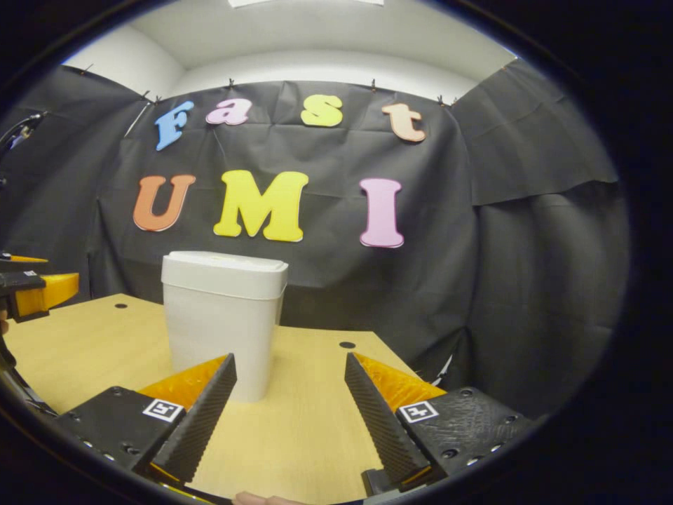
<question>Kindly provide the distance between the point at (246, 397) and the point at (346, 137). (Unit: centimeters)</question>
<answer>Around 105.4 cm</answer>
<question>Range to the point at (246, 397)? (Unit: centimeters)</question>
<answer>Around 30.9 cm</answer>
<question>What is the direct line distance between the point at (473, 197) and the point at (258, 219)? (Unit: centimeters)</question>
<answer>Around 93.2 cm</answer>
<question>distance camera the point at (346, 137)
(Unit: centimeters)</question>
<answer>Around 86.1 cm</answer>
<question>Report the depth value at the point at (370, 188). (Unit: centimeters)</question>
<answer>Around 83.5 cm</answer>
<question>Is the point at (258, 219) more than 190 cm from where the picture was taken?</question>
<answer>No</answer>
